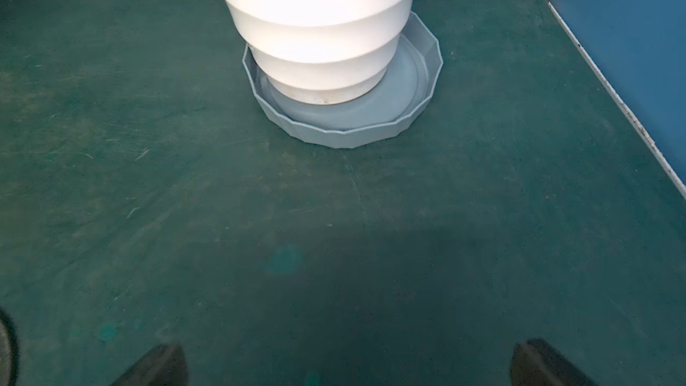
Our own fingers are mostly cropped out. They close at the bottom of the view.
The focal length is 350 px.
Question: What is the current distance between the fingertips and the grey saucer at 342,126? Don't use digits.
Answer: one hundred fifty-seven millimetres

